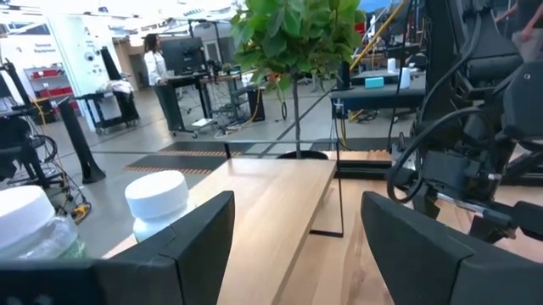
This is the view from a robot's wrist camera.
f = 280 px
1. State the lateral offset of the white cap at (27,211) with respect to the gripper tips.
Left 146 mm
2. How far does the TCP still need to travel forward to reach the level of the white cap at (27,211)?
33 mm
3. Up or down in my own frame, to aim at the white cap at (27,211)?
Down
